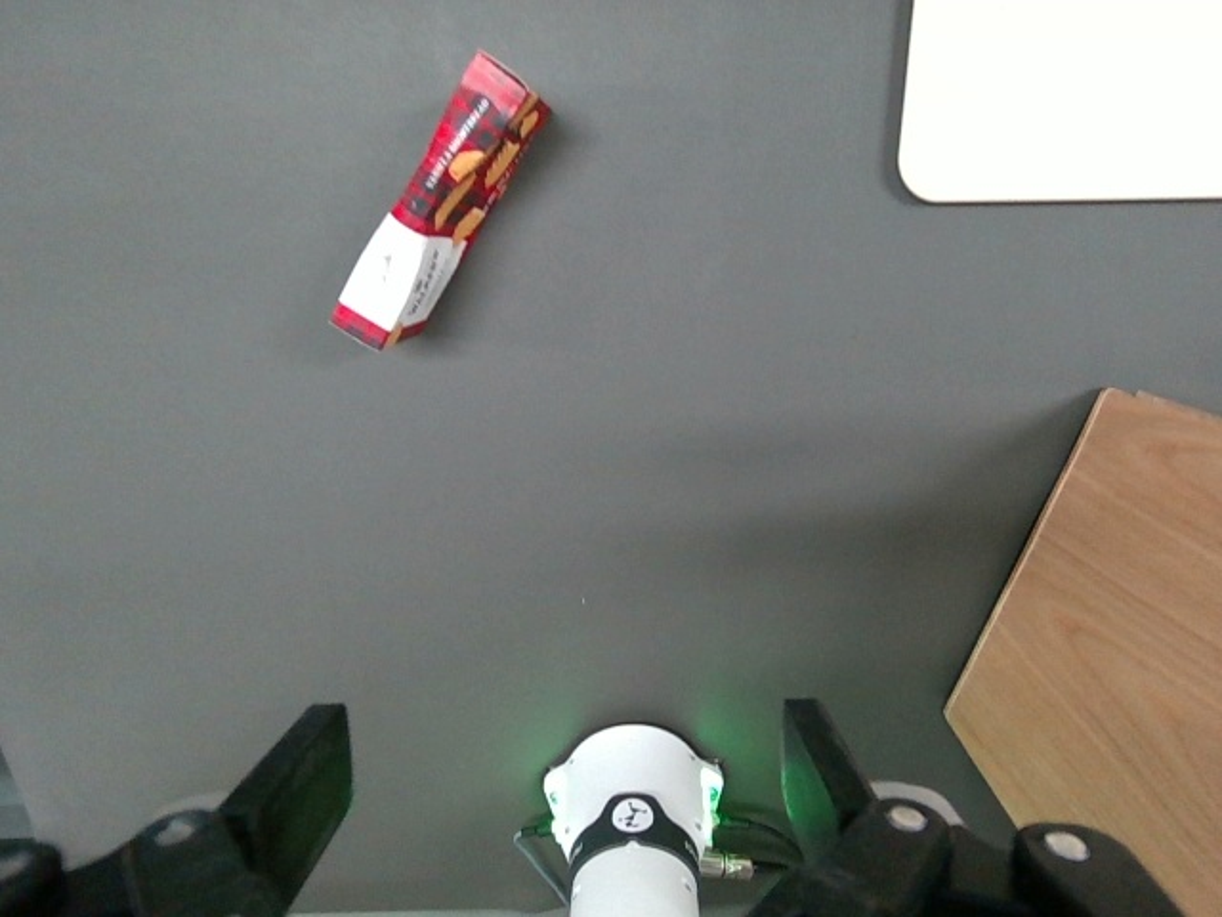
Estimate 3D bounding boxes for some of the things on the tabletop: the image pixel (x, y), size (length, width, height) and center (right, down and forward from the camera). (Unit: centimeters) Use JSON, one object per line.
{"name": "red snack box", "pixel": [390, 295], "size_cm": [21.4, 5.6, 10.0], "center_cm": [-12.5, -18.3, 55.7]}

